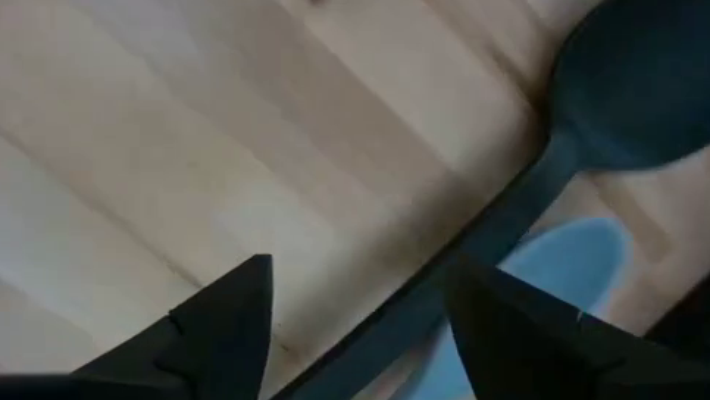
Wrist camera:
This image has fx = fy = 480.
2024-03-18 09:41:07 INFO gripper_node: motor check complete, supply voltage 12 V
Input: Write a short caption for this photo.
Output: Gripper above a dark spoon-shaped utensil
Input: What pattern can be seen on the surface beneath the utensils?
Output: It has parallel strips in lighter and darker shades of tan.
Input: Depth check: is the tabletop at (124, 128) in front of the spot at pixel (576, 178) from the camera's point of view? Write 1 for yes and 0 for no.
Output: 1
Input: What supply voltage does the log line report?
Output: The log line reports a supply voltage of 12 V.
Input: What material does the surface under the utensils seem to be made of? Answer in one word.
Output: Wood
